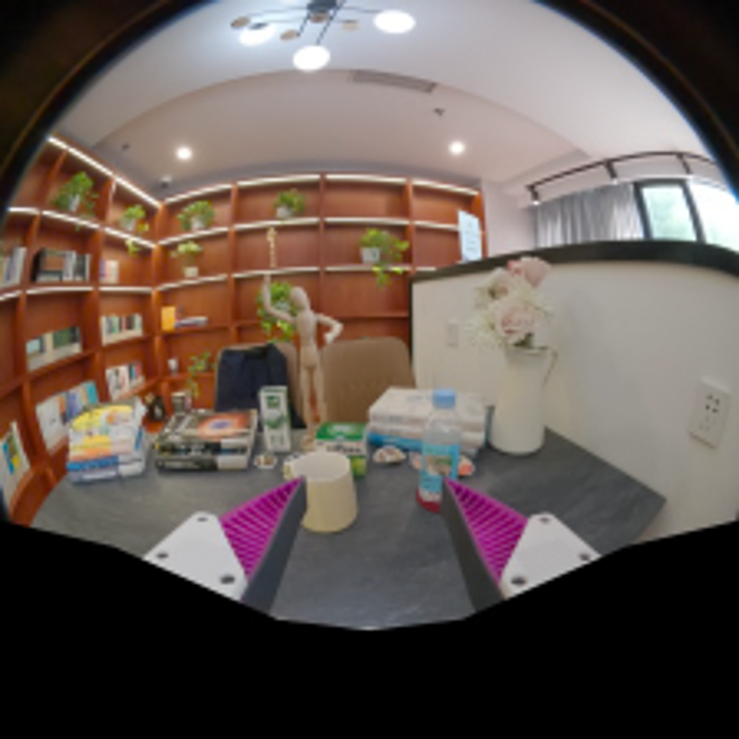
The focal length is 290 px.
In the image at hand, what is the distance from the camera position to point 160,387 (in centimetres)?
225.2

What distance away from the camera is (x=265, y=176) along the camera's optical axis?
2.003 metres

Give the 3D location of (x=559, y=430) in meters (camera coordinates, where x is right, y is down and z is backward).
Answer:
(0.434, 0.145, -0.551)

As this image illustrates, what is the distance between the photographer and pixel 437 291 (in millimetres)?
1172

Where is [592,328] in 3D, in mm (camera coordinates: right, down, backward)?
(442, -79, -445)

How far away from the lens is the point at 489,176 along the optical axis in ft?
7.279

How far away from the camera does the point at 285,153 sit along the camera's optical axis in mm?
1826

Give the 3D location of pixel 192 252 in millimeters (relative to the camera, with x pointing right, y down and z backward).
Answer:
(-1593, -1032, -2056)

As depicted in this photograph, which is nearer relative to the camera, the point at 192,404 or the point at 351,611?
the point at 351,611

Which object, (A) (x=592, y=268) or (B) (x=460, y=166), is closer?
(A) (x=592, y=268)

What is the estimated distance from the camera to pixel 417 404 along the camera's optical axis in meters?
0.595

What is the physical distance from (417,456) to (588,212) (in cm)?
255.4

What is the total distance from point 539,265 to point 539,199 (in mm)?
2422

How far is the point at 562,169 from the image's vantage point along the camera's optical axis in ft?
5.093

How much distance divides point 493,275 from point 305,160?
235.4 centimetres

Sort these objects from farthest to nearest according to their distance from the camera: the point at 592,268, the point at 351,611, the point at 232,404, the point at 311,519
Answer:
the point at 232,404 → the point at 592,268 → the point at 311,519 → the point at 351,611

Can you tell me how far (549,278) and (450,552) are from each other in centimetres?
59.9

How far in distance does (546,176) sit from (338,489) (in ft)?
9.390

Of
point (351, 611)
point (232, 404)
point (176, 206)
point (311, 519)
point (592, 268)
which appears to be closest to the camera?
point (351, 611)

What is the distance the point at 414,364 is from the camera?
1.498 m

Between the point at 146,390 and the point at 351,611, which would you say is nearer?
the point at 351,611

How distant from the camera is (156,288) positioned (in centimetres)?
203.1

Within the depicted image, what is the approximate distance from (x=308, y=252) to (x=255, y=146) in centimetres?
111.4
